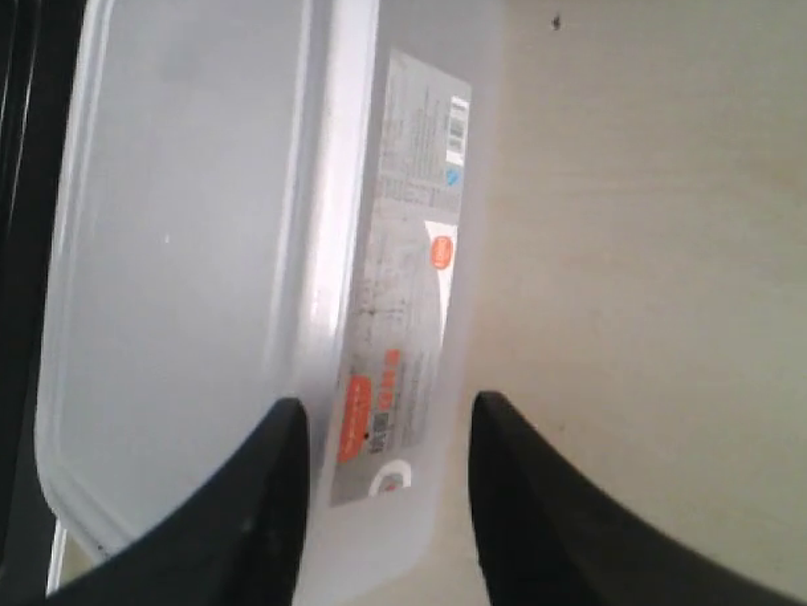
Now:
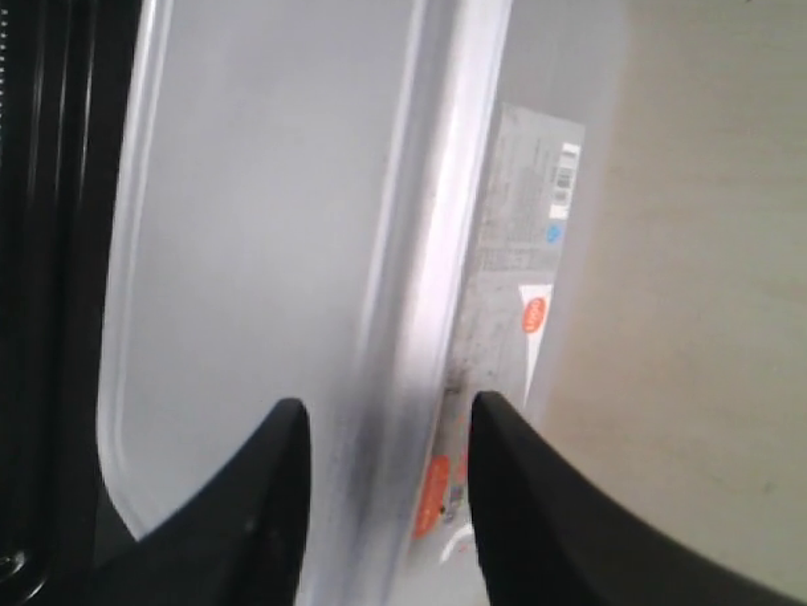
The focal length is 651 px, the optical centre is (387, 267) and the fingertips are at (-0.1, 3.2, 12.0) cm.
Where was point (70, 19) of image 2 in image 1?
[15, 25]
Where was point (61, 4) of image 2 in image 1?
[8, 7]
